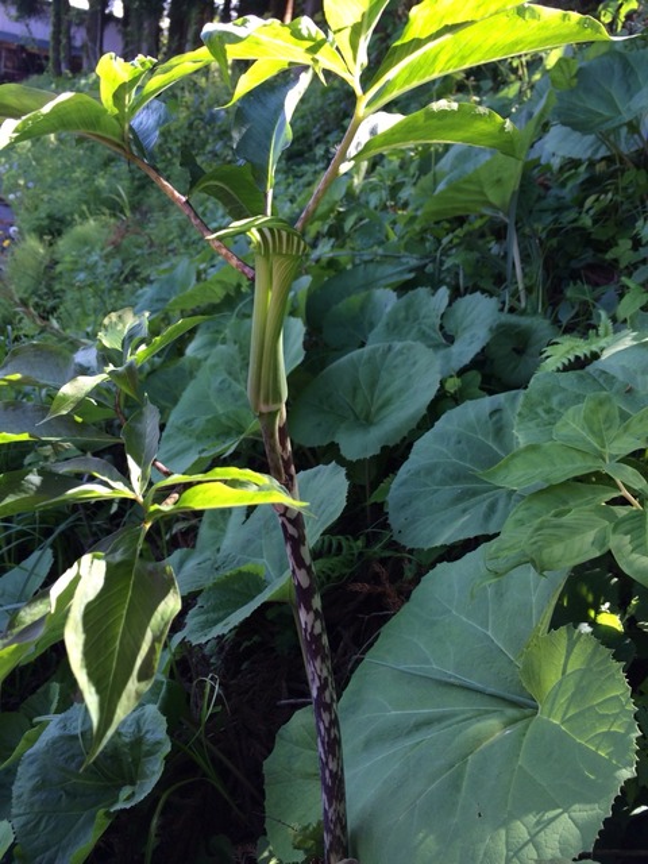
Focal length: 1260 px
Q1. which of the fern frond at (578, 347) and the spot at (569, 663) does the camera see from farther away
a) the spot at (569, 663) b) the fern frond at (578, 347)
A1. b)

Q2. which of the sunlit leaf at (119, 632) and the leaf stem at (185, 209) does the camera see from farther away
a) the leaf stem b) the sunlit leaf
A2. a)

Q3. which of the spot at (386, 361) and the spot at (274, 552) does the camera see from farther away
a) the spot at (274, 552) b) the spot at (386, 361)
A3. b)

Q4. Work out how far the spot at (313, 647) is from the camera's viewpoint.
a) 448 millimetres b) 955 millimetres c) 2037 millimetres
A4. b)

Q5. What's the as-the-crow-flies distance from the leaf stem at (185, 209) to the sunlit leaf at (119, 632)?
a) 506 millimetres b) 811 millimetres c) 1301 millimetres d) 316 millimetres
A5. d)

